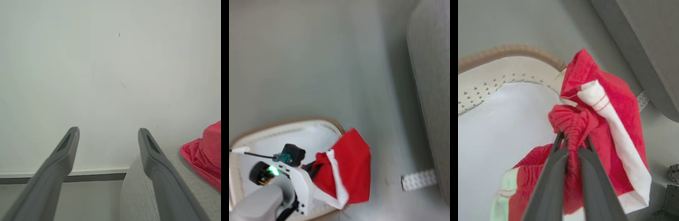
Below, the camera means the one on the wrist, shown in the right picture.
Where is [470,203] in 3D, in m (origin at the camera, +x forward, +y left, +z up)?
(0.202, 0.140, -0.134)

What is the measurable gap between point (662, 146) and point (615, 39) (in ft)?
1.08

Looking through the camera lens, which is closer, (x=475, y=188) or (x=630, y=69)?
(x=475, y=188)

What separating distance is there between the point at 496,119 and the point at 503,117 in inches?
0.47

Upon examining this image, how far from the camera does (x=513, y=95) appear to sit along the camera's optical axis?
0.809ft

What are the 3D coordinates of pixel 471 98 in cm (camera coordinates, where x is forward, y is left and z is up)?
(21.4, 13.8, 1.7)

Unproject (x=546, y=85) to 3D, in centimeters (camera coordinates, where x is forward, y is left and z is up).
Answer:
(22.0, 3.2, 3.6)

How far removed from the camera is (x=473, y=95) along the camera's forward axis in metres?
0.21

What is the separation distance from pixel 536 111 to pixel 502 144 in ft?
0.25

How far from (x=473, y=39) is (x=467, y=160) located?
17.7cm

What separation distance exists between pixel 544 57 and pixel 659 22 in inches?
9.31

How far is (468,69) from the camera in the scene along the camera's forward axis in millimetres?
163

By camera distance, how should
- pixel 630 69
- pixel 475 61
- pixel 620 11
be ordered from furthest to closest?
pixel 630 69
pixel 620 11
pixel 475 61

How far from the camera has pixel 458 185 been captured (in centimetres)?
20.2

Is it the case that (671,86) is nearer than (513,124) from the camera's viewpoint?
No

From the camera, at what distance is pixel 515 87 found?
240 millimetres

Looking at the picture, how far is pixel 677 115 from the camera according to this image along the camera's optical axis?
0.35 meters

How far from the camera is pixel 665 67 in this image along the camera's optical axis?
0.30 metres

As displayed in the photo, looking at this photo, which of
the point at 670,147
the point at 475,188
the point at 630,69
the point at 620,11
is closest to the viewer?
the point at 475,188

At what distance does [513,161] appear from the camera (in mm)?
235

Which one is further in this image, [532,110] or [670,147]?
[670,147]

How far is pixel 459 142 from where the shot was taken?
0.21 meters

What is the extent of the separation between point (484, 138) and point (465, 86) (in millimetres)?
87
